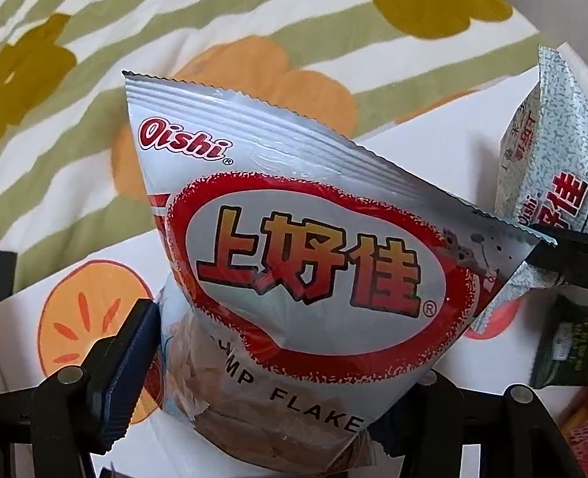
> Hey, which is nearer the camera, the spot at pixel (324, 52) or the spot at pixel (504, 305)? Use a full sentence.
Between the spot at pixel (324, 52) and the spot at pixel (504, 305), the lens is nearest to the spot at pixel (504, 305).
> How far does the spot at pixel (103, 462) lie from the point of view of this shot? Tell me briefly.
The depth of the spot at pixel (103, 462) is 0.134m.
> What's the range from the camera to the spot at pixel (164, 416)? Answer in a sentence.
The camera's distance to the spot at pixel (164, 416) comes out to 0.142m.
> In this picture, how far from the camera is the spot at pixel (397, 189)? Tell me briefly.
The depth of the spot at pixel (397, 189) is 0.073m.
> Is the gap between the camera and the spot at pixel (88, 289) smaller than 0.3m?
Yep
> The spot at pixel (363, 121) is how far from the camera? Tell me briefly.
The spot at pixel (363, 121) is at a depth of 0.382m.
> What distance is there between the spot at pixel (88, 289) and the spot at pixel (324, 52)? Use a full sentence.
The estimated distance from the spot at pixel (324, 52) to the spot at pixel (88, 289) is 0.387m.
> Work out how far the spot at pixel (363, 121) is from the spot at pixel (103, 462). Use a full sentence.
Measured in 3D, the distance from the spot at pixel (363, 121) to the spot at pixel (103, 462) is 0.391m.
